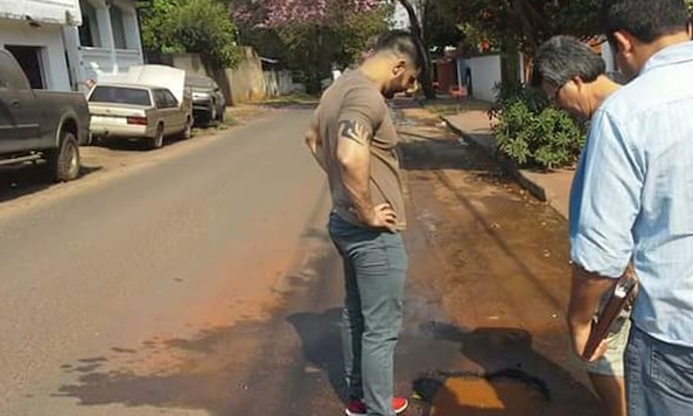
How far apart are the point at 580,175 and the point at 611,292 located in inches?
16.5

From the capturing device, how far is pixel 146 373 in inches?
181

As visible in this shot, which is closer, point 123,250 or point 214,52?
point 123,250

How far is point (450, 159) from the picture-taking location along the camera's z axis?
567 inches

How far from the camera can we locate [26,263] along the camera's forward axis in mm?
7318

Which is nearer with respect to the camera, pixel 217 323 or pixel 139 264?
pixel 217 323

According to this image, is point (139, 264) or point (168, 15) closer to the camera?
point (139, 264)

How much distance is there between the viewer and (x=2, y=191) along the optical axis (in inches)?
465

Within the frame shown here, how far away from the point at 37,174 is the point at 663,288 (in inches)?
500

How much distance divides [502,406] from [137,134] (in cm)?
1497

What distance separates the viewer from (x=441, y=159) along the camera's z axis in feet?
47.5

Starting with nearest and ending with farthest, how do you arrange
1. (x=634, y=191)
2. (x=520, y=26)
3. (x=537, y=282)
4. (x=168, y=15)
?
(x=634, y=191)
(x=537, y=282)
(x=520, y=26)
(x=168, y=15)

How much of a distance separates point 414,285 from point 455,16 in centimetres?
807

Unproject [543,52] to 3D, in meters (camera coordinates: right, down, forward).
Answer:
(0.75, -0.60, 2.97)

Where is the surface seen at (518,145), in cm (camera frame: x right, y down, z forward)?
(244, -89, 1099)

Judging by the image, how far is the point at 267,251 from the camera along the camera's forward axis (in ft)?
24.8

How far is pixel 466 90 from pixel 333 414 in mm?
34364

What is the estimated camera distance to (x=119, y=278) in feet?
21.9

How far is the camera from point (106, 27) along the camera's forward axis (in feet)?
85.1

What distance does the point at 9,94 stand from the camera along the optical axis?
35.7ft

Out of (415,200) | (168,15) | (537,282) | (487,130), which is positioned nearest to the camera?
(537,282)

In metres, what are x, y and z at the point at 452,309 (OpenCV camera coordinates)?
(0.75, 0.72, 5.52)

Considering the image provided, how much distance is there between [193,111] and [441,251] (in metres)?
17.9
